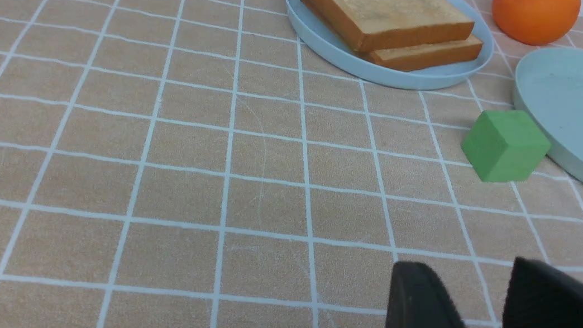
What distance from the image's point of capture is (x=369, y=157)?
34.0 cm

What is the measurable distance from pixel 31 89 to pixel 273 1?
24.5 cm

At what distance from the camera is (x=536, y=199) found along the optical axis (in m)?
0.350

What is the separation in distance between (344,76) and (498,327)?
8.66 inches

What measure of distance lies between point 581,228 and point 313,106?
0.641 ft

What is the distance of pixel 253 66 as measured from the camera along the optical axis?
0.389 metres

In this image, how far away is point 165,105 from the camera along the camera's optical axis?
329mm

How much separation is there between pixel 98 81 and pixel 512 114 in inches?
10.91

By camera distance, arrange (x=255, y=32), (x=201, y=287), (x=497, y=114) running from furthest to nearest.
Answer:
1. (x=255, y=32)
2. (x=497, y=114)
3. (x=201, y=287)

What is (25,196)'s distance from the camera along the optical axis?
250mm

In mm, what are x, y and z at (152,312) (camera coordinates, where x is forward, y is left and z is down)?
(222, 62, 66)

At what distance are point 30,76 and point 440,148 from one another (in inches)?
11.05

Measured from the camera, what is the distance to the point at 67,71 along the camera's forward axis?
13.04 inches

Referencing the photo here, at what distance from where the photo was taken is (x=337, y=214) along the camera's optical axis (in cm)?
29.4

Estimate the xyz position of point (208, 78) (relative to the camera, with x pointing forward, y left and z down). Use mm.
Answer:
(363, 60, -62)

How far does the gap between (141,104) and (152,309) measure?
14.9 centimetres

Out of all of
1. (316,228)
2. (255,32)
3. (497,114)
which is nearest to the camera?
(316,228)

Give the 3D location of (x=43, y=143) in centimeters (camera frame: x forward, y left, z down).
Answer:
(27.9, 13.9, -1.1)

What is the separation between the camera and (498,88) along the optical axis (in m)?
0.443

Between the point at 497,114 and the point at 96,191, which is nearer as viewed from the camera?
the point at 96,191

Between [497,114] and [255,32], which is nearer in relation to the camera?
[497,114]

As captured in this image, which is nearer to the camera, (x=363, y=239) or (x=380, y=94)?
(x=363, y=239)

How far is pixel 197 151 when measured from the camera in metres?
0.305
